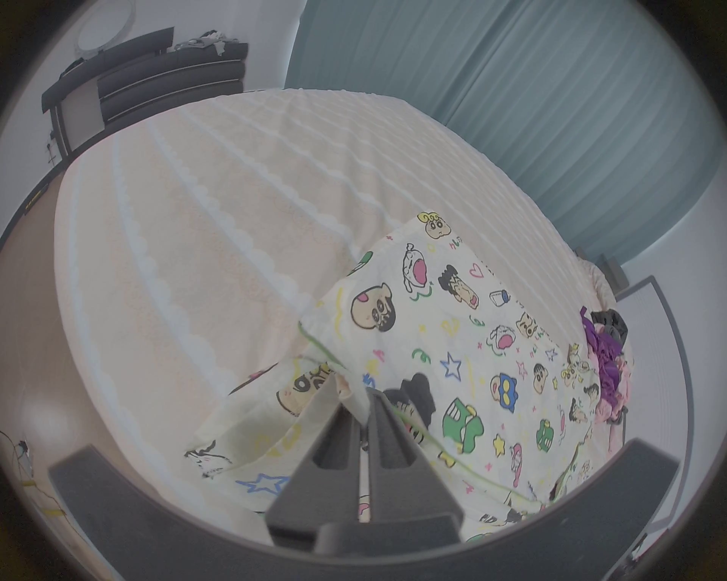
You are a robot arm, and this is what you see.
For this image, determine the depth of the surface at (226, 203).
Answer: 160 mm
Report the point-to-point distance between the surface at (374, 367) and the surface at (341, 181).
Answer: 222 mm
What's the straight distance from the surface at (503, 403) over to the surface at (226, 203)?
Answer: 351 mm
